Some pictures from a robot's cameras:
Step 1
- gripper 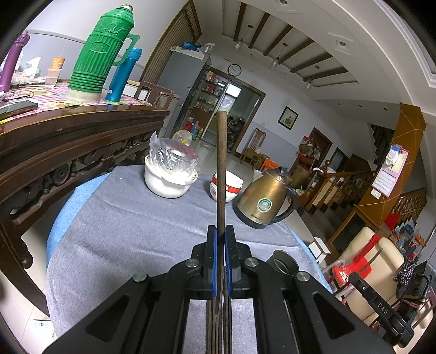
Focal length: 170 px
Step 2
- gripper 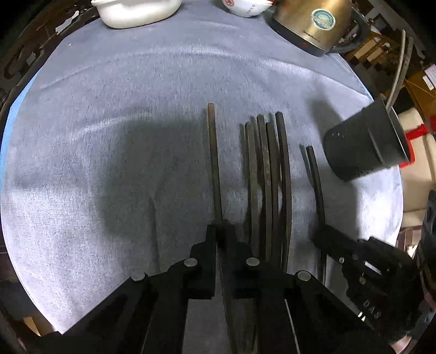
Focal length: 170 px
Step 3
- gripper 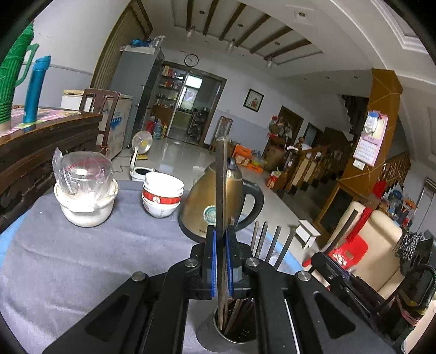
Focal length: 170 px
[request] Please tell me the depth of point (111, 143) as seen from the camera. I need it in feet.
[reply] 5.7 feet
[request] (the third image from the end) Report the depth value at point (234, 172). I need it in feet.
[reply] 10.9 feet
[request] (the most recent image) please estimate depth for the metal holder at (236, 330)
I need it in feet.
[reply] 0.6 feet
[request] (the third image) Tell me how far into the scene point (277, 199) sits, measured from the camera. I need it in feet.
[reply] 9.5 feet
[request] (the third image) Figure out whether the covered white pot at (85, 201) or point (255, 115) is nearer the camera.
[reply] The covered white pot at (85, 201)
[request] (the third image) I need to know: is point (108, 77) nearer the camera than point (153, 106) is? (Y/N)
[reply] Y
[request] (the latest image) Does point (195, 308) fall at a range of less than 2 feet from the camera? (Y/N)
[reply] Y
